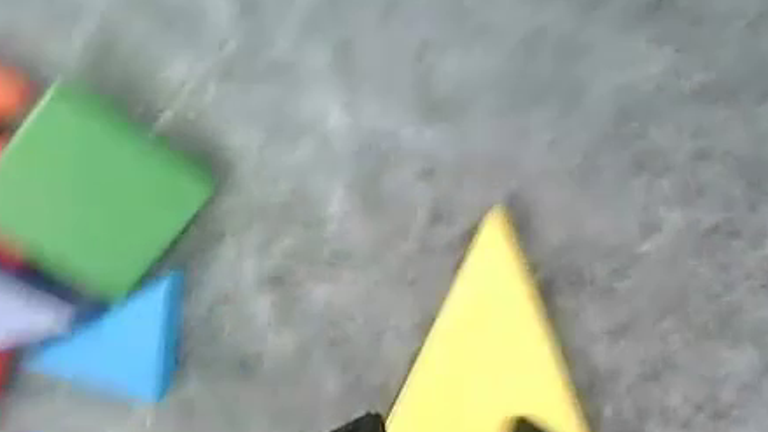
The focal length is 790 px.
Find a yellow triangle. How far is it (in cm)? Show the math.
Location: (487, 361)
Opposite edges: (401, 388), (552, 331)
Span in pixels = √((552 − 401)² + (388 − 331)²) = 161 px
Actual span ≈ 3.9 cm
Distance from the camera = focal length × actual span / span in pixels = 790 × 3.9 / 161 = 19.1 cm
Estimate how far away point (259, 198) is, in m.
0.18
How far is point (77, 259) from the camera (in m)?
0.17
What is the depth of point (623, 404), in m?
0.20
